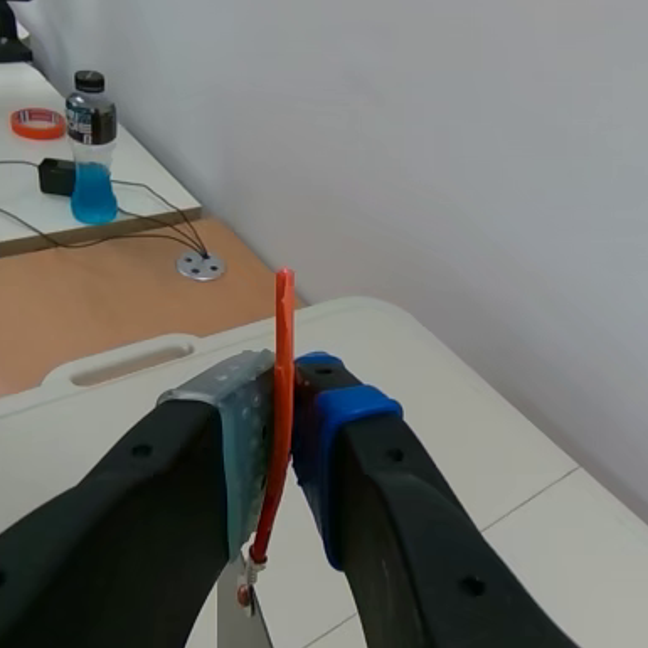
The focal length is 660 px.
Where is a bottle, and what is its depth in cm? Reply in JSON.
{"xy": [90, 110], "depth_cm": 89.9}
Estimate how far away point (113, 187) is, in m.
1.091
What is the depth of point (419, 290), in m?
0.815
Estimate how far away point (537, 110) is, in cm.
62.2
